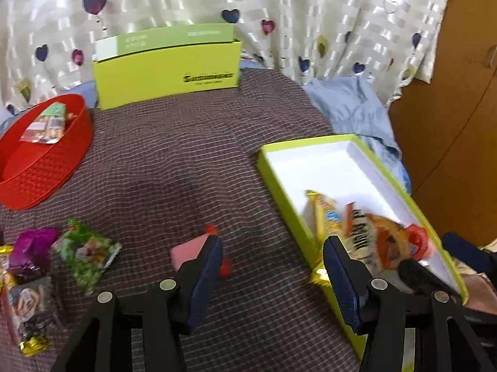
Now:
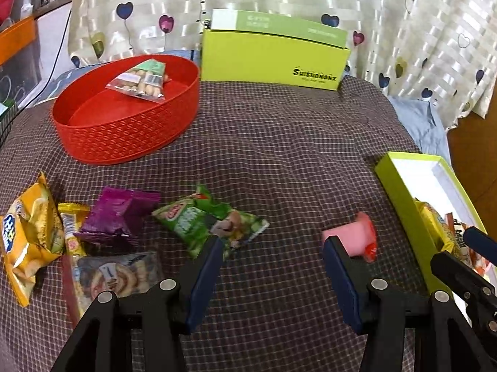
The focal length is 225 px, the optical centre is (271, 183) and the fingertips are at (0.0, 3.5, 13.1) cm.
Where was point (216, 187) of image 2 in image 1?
[94, 216]
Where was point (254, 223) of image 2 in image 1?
[110, 247]
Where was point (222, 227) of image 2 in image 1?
[83, 253]
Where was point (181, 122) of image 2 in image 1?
[73, 159]
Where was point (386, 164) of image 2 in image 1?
[261, 160]
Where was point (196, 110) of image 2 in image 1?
[88, 143]
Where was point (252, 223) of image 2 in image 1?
[107, 247]
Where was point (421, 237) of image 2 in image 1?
[303, 240]
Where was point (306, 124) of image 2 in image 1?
[181, 134]
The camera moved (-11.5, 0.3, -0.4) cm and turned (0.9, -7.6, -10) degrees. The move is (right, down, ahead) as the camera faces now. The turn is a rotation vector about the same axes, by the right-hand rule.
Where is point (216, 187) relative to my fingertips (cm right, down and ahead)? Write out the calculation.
Match in image 1: (94, 216)
Lens distortion: too large to triangulate
Depth by eye ≈ 21.5 cm
Right of the camera = (x - centre x) × depth / focal length = (216 - 271) × 21.5 / 225 = -5.3 cm
Down from the camera = (y - centre y) × depth / focal length = (187 - 183) × 21.5 / 225 = 0.4 cm
From the fingertips = (right, down, depth) - fingertips = (-5.3, 0.4, 21.5) - (0.0, 3.5, 13.1) = (-5.3, -3.1, 8.4) cm
Between the fingers? no
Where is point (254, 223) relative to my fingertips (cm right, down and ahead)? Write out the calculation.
Match in image 1: (110, 247)
Lens distortion: too large to triangulate
Depth by eye ≈ 17.5 cm
Right of the camera = (x - centre x) × depth / focal length = (254 - 271) × 17.5 / 225 = -1.3 cm
Down from the camera = (y - centre y) × depth / focal length = (223 - 183) × 17.5 / 225 = 3.1 cm
From the fingertips = (right, down, depth) - fingertips = (-1.3, 3.1, 17.5) - (0.0, 3.5, 13.1) = (-1.3, -0.4, 4.4) cm
Between the fingers? no
